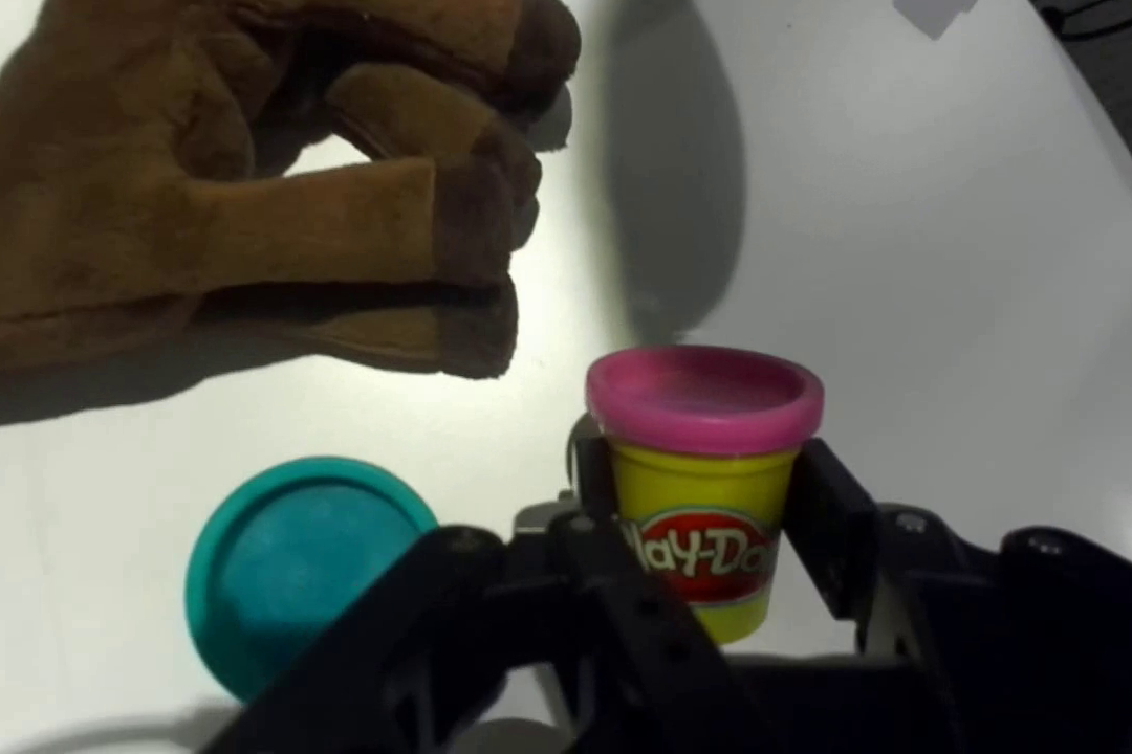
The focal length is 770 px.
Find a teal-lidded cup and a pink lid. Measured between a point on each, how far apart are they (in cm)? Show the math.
Teal-lidded cup: at (301, 586), depth: about 15.7 cm
Pink lid: at (706, 413), depth: about 15.1 cm
Difference in the image plane: about 8.9 cm
Depth difference = 15.7 - 15.1 = 0.6 cm
Distance = sqrt(difference in the image plane^2 + depth difference^2) = sqrt(8.9^2 + 0.6^2) = 8.9 cm
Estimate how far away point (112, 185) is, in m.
0.15
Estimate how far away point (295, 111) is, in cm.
20.5
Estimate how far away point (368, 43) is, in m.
0.19
